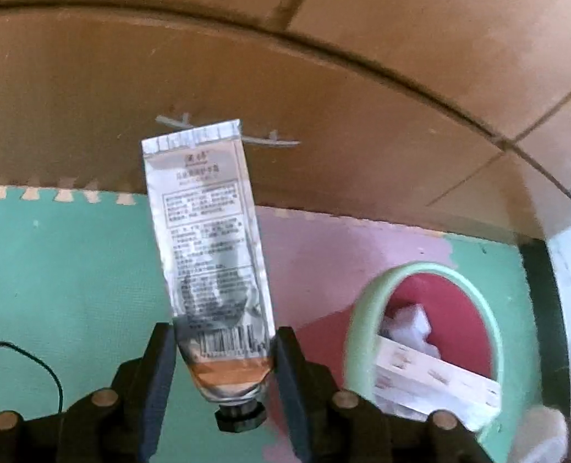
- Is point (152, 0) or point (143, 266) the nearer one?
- It's point (152, 0).
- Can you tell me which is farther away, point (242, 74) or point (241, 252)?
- Point (242, 74) is further.
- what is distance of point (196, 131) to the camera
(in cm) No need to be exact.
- Maybe 11 centimetres.
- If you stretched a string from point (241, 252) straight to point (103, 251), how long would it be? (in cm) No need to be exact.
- My estimate is 41 centimetres.
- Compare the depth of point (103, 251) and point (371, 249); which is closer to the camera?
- Point (103, 251) is in front.
